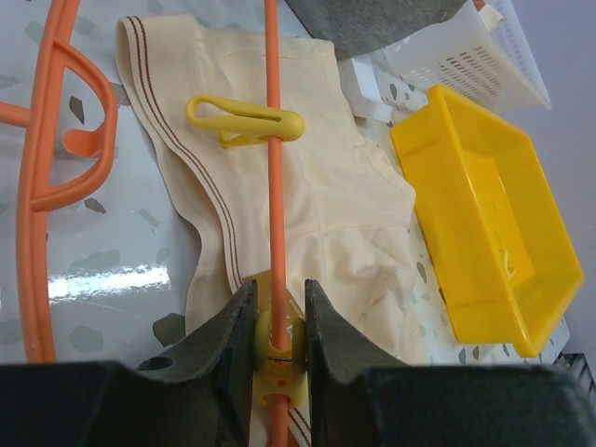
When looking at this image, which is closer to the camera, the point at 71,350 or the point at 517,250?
the point at 71,350

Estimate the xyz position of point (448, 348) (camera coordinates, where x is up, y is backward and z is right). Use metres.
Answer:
(-0.108, -0.318, 0.127)

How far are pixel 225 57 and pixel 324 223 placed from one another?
12.0cm

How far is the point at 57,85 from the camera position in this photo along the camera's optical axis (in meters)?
0.124

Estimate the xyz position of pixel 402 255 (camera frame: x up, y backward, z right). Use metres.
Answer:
(-0.020, -0.244, 0.066)

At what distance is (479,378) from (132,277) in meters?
0.147

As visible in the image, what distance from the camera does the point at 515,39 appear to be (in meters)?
0.584

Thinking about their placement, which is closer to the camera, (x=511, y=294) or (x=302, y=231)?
(x=302, y=231)

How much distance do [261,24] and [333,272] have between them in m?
0.190

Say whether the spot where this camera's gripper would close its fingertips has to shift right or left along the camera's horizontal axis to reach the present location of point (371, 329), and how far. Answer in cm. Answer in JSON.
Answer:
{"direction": "right", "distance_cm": 5.0}

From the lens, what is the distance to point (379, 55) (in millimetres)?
409

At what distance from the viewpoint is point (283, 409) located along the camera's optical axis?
0.126 meters

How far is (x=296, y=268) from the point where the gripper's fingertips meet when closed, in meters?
0.055

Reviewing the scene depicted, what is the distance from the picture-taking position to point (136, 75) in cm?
17.2

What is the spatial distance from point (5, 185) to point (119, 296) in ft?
0.187

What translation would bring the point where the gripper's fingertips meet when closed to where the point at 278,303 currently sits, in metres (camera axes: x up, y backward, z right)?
(-0.004, 0.015, -0.001)

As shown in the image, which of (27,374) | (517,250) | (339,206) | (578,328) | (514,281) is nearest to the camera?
(27,374)

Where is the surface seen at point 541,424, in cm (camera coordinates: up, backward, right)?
(-1.7, -3.0, 2.0)

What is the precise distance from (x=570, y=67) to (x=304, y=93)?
61.9 cm

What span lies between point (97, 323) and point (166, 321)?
27 millimetres

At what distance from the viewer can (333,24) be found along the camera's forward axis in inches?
12.04

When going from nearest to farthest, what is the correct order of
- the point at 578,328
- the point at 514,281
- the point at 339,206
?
the point at 339,206, the point at 514,281, the point at 578,328

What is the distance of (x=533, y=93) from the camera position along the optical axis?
1.522ft

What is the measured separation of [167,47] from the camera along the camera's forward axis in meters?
0.179

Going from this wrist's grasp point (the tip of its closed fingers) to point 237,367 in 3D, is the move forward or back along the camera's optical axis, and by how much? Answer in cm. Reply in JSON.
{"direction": "back", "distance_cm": 5.9}

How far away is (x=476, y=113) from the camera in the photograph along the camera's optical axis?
1.300ft

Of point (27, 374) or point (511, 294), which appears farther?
point (511, 294)
